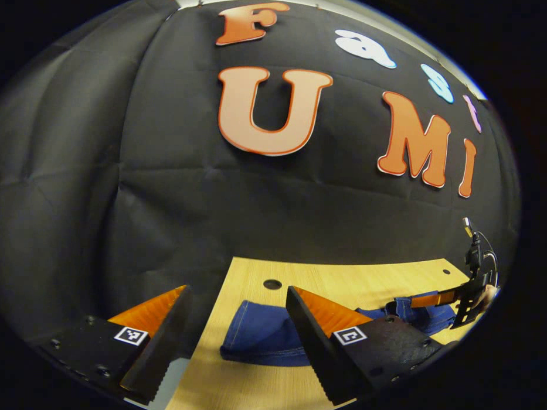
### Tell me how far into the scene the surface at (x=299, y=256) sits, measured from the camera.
about 66.8 centimetres

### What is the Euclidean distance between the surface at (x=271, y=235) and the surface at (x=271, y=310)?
about 29.3 centimetres

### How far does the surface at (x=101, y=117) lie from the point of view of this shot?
about 30.0 centimetres

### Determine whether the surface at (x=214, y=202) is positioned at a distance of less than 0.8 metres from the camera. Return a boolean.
true

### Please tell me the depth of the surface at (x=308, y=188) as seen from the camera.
about 56.6 centimetres

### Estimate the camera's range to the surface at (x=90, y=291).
about 28.5 centimetres

